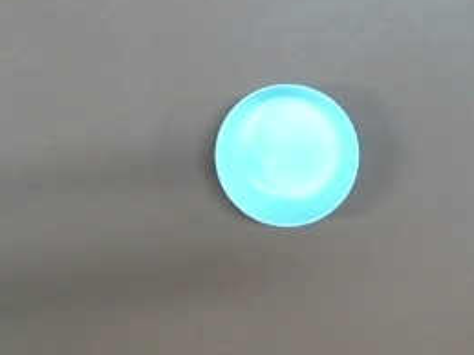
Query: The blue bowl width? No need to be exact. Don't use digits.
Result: twelve centimetres
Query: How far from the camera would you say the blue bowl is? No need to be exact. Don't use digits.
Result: sixty-three centimetres
